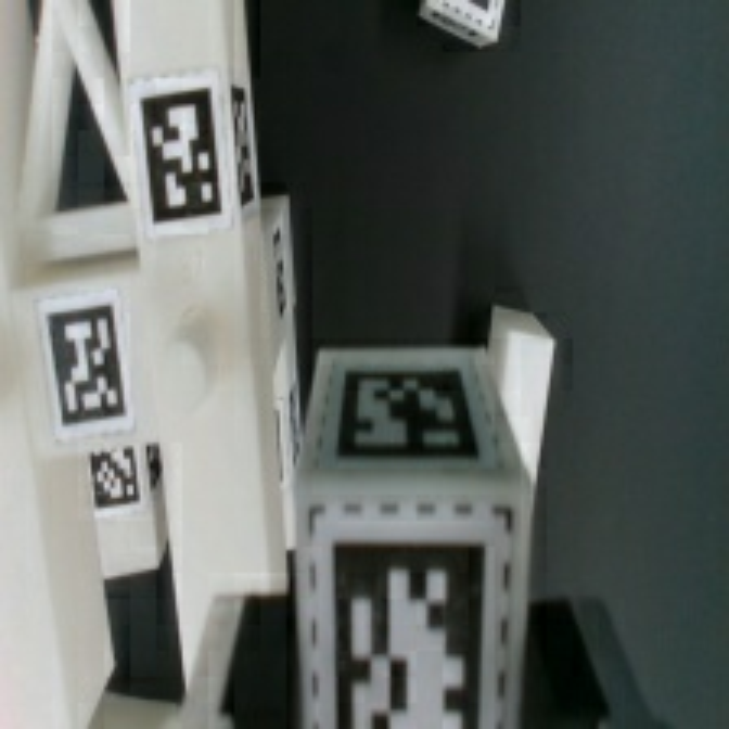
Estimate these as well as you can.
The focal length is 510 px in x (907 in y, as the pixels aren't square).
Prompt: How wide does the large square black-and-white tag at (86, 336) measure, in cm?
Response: Approx. 2.5 centimeters

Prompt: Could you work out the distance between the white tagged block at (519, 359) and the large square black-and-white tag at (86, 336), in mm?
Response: Approx. 171 millimeters

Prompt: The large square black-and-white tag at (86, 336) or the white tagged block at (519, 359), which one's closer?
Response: The large square black-and-white tag

